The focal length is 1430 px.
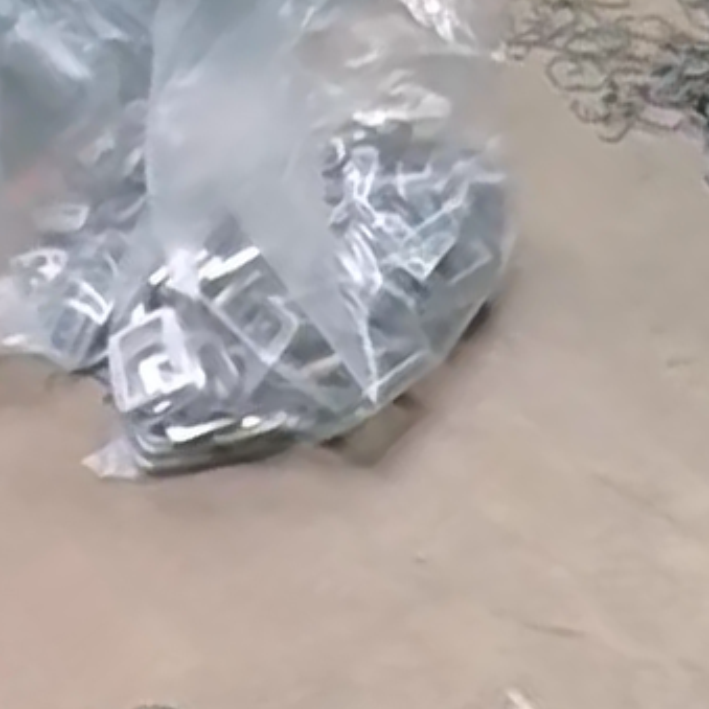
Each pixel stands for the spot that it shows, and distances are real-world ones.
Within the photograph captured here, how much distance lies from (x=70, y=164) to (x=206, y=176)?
0.130m

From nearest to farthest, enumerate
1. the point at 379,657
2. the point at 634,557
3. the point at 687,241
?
the point at 379,657
the point at 634,557
the point at 687,241

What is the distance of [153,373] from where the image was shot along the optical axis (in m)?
0.637

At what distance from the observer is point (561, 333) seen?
0.724 metres

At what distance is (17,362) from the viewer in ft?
2.164

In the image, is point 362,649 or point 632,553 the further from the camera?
point 632,553

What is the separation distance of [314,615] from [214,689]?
0.053m

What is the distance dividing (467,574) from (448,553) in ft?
0.047

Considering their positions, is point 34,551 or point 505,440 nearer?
point 34,551

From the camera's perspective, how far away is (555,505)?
2.076 ft

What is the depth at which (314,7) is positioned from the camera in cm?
71.2

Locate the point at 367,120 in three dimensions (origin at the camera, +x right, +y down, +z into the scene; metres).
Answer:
(0.006, -0.114, 0.718)

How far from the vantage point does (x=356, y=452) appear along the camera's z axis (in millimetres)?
641

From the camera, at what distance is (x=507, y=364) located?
27.69 inches

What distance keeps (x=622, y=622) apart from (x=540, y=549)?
49 millimetres

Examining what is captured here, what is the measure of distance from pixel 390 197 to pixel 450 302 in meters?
0.062

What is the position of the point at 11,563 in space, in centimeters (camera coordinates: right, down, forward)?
(-14.0, 8.5, 57.3)

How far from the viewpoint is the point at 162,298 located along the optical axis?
2.113 feet

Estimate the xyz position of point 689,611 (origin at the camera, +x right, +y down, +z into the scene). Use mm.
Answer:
(136, 105, 587)

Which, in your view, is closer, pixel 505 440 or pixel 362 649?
pixel 362 649

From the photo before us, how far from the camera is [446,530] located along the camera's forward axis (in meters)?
0.614

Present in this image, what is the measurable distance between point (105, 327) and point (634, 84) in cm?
39.7

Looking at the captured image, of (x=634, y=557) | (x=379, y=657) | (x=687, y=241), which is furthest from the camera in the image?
(x=687, y=241)
